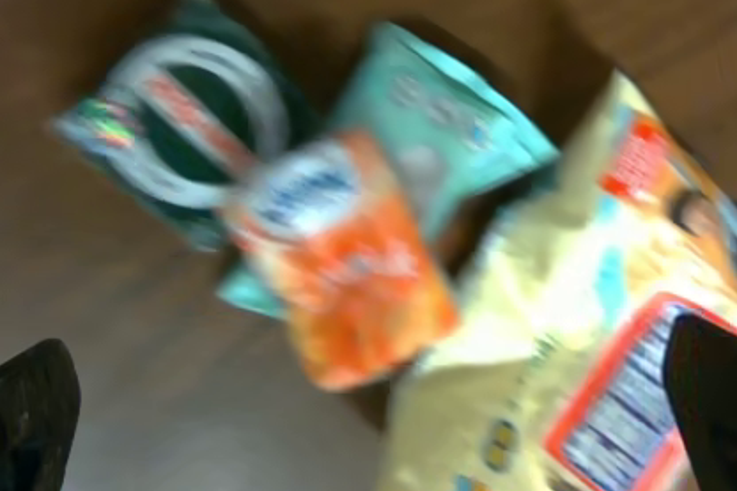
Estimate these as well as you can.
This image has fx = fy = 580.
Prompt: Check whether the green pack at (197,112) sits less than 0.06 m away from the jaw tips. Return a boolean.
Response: False

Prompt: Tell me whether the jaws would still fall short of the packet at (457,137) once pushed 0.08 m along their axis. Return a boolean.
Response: True

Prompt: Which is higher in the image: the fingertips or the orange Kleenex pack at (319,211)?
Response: The orange Kleenex pack at (319,211).

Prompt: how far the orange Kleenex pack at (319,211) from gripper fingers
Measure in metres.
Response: 0.083 m.

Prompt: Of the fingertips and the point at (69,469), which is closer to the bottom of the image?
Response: The point at (69,469).

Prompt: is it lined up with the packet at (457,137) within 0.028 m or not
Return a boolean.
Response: False

